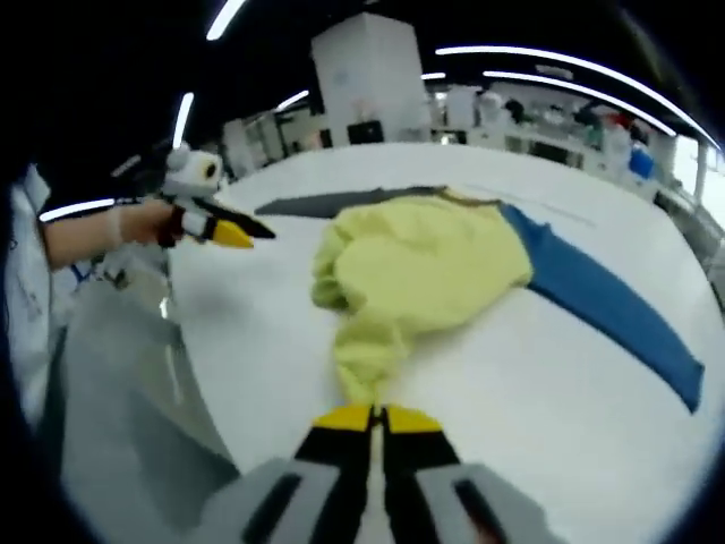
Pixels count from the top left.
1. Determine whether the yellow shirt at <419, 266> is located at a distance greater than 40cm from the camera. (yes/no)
No.
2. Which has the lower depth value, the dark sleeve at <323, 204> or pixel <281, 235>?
Pixel <281, 235>.
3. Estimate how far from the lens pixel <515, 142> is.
180.6cm.
